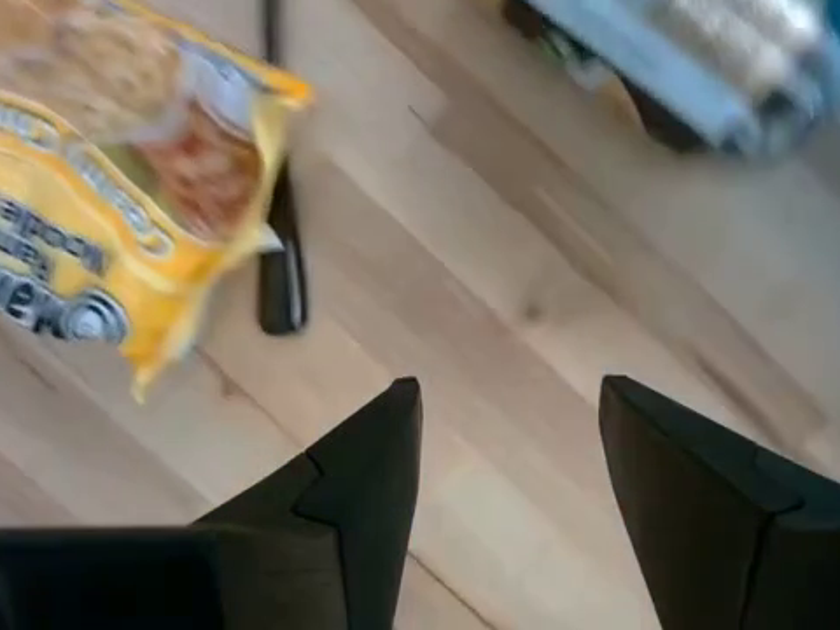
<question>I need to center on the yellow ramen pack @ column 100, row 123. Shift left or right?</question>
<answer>left</answer>
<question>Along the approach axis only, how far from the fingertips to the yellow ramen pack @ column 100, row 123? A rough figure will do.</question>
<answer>3 in</answer>
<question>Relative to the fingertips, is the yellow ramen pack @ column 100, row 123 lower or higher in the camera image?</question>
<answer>higher</answer>
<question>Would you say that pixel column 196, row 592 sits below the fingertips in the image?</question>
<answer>yes</answer>
